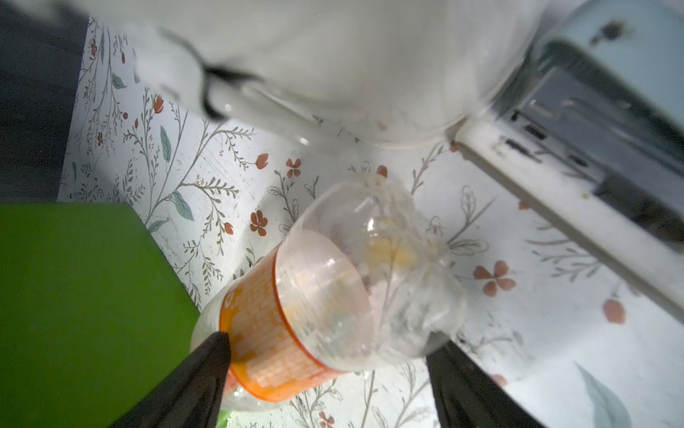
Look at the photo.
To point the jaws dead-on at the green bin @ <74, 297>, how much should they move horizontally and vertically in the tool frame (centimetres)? To center the green bin @ <74, 297> on the tool axis, the gripper moves 17.2 centimetres left and 3.6 centimetres down.
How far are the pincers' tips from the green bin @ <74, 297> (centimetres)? The fingertips are 18.6 centimetres from the green bin @ <74, 297>.
